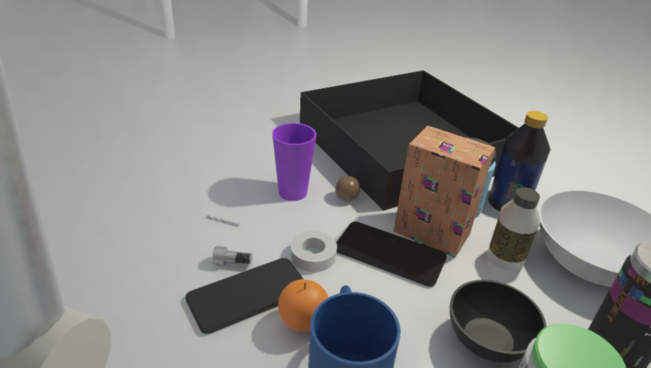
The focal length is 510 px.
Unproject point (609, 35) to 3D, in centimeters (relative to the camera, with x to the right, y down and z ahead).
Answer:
(88.5, -46.4, 158.6)

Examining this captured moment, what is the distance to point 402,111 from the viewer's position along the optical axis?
3.508ft

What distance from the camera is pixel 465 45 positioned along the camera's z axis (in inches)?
56.56

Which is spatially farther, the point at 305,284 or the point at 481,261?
the point at 481,261

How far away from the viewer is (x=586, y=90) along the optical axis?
4.007 ft

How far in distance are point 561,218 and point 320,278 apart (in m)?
0.377

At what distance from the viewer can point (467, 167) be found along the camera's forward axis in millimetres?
634

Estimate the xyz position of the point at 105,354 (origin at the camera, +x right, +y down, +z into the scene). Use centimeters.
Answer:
(-17.7, 13.8, 41.0)

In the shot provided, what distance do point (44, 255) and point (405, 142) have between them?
72.0 centimetres

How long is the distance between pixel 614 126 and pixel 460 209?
2.006 feet

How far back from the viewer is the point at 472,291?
0.618 m

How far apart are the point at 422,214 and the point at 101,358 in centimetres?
44.5

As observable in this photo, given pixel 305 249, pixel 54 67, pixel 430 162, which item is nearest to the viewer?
pixel 430 162

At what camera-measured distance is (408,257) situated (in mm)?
695

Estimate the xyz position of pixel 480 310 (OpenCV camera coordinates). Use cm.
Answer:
(19.0, 15.5, 62.2)

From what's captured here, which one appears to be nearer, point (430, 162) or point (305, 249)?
point (430, 162)

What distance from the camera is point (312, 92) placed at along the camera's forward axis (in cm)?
96.5

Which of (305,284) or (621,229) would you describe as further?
(621,229)

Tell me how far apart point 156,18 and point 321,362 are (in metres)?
1.299

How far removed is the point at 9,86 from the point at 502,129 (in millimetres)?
1002

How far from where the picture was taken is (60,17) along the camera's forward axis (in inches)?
56.72

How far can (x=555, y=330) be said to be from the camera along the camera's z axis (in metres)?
0.487

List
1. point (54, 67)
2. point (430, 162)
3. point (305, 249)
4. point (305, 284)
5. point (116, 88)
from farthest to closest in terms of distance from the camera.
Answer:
point (54, 67)
point (116, 88)
point (305, 249)
point (430, 162)
point (305, 284)
